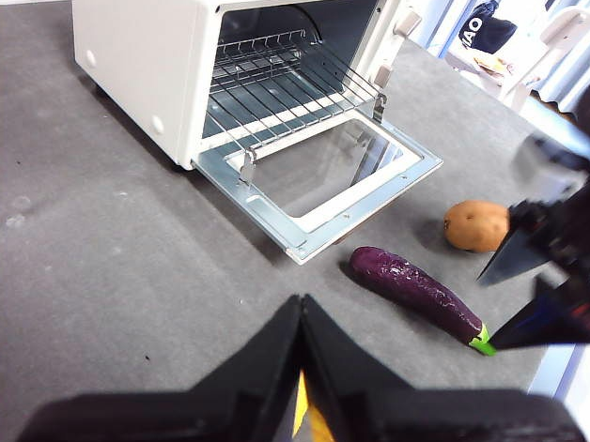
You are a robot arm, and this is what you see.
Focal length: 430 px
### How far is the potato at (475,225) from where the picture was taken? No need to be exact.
50 cm

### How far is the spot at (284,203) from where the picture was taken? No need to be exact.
49 cm

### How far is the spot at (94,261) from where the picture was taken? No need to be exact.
37 cm

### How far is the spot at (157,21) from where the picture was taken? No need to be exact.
36 cm

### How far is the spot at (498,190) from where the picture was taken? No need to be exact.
65 cm

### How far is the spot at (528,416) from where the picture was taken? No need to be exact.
5 cm

